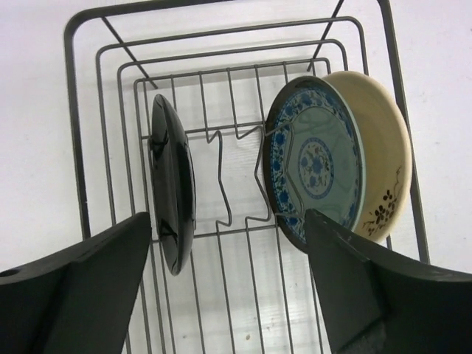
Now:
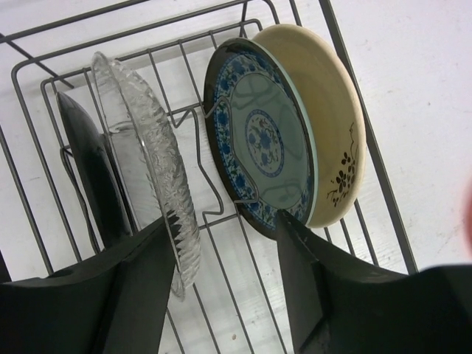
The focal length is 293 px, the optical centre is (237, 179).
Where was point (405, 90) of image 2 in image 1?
[453, 144]
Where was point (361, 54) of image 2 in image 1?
[417, 104]
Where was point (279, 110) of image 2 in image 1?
[337, 142]
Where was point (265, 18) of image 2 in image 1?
[334, 57]
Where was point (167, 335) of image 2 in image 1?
[189, 320]
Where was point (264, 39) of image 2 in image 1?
[335, 80]
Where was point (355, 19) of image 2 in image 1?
[417, 72]
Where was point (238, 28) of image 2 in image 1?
[308, 63]
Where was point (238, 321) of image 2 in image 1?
[256, 324]
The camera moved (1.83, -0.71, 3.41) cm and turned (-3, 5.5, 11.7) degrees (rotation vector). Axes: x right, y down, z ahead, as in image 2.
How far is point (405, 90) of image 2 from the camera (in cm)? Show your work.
In image 1: (453, 144)
Lens distortion: small
Without the rotation = (453, 144) rotated by (3, -5.5, -11.7) degrees = (402, 93)
Disparity in x = 402 - 405 = -3 px, too small to triangulate
Depth by eye ≈ 31.3 cm
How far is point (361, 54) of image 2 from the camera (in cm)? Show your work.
In image 1: (417, 104)
Lens distortion: small
Without the rotation = (417, 104) rotated by (3, -5.5, -11.7) degrees = (364, 60)
Disparity in y = 60 - 54 = 6 px, too small to triangulate
Depth by eye ≈ 30.8 cm
